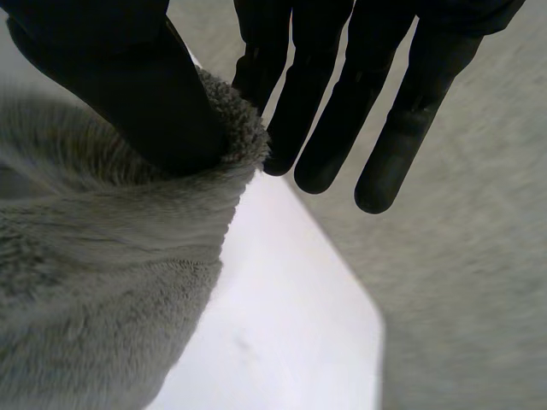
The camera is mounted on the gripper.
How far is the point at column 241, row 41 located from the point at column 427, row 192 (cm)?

around 46.6 centimeters

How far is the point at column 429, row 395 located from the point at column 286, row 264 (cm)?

around 50.7 centimeters

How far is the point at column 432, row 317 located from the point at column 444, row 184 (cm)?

around 27.8 centimeters

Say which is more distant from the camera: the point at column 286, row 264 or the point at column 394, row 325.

the point at column 394, row 325

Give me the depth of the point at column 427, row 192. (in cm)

around 62.3 centimeters

